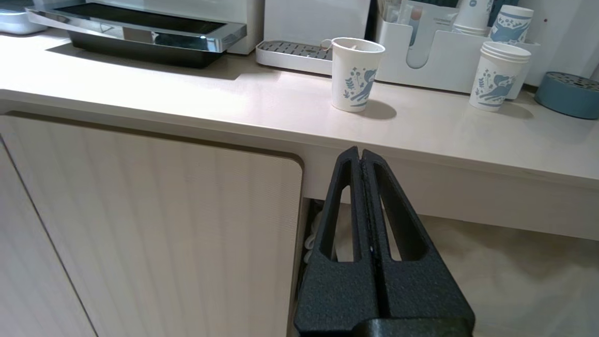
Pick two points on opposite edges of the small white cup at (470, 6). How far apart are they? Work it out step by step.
True size: about 5.7 cm
Edges: (459, 4), (490, 11)
Size in pixels = sqrt((490 - 459)^2 + (11 - 4)^2) = 32 px
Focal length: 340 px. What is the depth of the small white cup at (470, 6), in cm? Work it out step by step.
Distance from the camera = focal length * true size / size in pixels = 340 * 5.7 / 32 = 60.6 cm
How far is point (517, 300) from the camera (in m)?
0.698
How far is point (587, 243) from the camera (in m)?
0.739
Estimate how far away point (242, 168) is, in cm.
44.4
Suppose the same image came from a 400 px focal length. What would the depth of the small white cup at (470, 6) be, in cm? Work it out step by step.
Distance from the camera = focal length * true size / size in pixels = 400 * 5.7 / 32 = 71.2 cm
